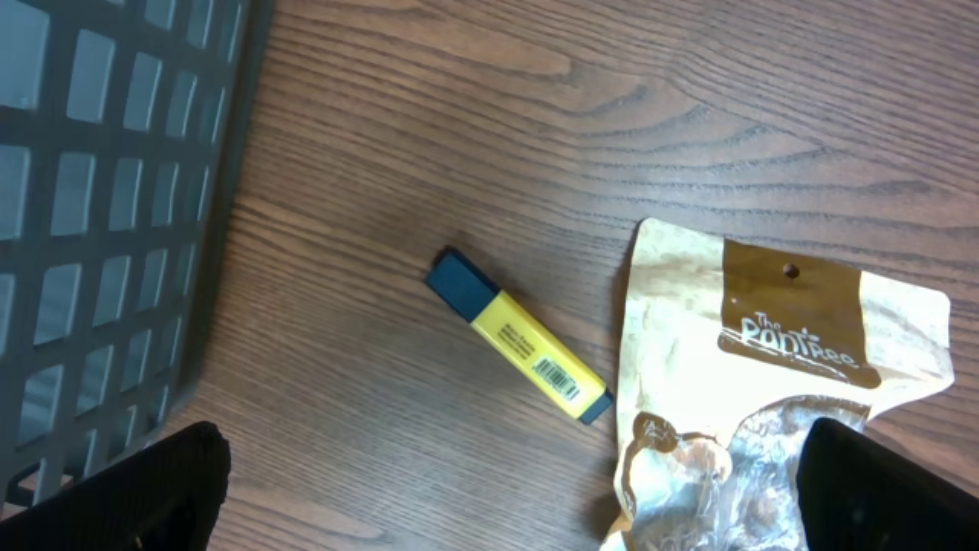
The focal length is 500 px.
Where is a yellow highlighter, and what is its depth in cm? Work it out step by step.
Position in the image: (461, 283)
Edges: (437, 262), (601, 412)
Apparent span = √((601 − 437)² + (412 − 262)²) = 222 px
True span ≈ 11.5 cm
Depth = focal length × true span / apparent span = 500 × 11.5 / 222 = 25.9 cm
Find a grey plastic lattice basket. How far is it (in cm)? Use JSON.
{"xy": [130, 71], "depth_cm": 16.0}
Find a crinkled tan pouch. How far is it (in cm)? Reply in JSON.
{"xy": [776, 339], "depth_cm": 22.5}
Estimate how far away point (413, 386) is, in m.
0.279
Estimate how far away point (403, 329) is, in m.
0.275
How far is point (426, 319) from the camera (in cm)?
27.3
